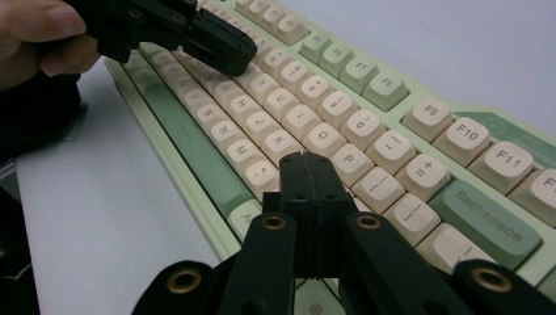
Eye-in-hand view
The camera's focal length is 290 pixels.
Which direction, right or left, gets the green space bar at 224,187 over to the keyboard at 445,167?
Right.
Does the green space bar measure over 3 cm across? True or false?
False.
